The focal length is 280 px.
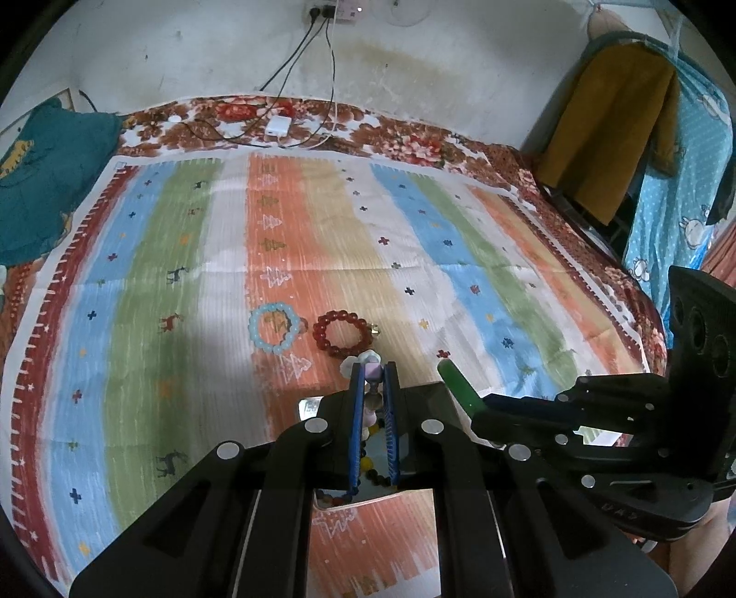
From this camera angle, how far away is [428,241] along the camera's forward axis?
0.54 meters

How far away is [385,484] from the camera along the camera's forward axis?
0.778 ft

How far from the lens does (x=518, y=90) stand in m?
0.90

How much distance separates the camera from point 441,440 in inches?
2.82

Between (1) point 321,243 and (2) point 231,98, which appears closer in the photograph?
(1) point 321,243

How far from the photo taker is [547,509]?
1.79 inches

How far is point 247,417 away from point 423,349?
0.23 m

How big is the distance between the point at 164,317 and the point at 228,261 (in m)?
0.12

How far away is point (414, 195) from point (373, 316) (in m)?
0.42

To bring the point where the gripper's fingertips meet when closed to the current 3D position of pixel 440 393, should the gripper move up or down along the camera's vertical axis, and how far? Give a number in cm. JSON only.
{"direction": "down", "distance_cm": 5.2}

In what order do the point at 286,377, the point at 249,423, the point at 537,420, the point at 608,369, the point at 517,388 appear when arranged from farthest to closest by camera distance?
1. the point at 608,369
2. the point at 517,388
3. the point at 286,377
4. the point at 249,423
5. the point at 537,420

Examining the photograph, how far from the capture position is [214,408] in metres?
0.23

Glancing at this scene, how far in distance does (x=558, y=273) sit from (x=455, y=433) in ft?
2.61

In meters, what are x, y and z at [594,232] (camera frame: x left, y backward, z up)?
(-1.016, -0.976, 0.330)

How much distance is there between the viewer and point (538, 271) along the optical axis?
633 mm

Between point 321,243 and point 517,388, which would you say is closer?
point 517,388

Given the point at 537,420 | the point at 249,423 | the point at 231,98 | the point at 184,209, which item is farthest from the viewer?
the point at 231,98

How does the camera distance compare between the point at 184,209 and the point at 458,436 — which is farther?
the point at 184,209

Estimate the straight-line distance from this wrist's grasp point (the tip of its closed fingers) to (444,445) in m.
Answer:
0.06

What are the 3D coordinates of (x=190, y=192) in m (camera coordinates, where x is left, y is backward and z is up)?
(0.356, -0.436, 0.218)

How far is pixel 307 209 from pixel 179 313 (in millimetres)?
305

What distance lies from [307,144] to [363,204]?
32.3 centimetres

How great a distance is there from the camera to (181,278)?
31.7cm

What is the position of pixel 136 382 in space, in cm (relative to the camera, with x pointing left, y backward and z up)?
(25.2, -21.4, -8.4)

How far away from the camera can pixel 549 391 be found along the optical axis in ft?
1.21

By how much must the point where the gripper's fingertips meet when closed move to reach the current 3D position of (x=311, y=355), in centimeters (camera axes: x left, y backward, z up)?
(7.0, -18.4, -2.4)

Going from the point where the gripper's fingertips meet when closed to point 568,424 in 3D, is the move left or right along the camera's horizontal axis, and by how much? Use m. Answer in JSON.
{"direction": "right", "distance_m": 0.101}
